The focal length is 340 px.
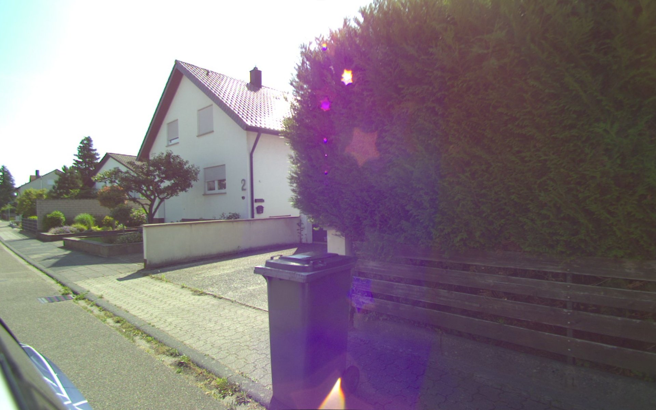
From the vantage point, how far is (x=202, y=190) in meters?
16.2

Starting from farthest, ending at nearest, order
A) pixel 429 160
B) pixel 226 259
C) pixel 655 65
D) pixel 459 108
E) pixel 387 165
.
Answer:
pixel 226 259, pixel 387 165, pixel 429 160, pixel 459 108, pixel 655 65

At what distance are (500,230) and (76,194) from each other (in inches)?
1751

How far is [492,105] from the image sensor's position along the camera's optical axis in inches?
106

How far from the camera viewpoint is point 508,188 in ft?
8.98

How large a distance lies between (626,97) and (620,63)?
8.9 inches

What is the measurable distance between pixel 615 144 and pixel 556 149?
0.34m

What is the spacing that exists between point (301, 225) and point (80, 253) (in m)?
7.70

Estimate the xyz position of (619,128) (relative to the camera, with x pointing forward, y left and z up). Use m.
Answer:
(2.34, -2.03, 0.50)

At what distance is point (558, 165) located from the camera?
2602 mm

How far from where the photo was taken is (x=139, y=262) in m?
9.13

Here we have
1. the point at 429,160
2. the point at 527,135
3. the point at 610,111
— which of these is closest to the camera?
the point at 610,111

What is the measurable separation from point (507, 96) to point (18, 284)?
9.28 meters

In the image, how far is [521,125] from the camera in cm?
265

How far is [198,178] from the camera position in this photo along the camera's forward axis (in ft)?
53.8

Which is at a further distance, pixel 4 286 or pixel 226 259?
pixel 226 259

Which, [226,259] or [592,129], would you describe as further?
[226,259]

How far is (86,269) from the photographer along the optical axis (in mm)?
8510

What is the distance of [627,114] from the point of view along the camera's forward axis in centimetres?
225

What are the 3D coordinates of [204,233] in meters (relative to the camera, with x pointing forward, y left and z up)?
(9.12, 3.17, -0.78)

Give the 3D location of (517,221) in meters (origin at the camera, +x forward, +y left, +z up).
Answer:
(2.74, -1.56, -0.14)

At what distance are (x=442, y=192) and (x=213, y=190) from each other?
14787mm

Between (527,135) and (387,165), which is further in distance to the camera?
(387,165)
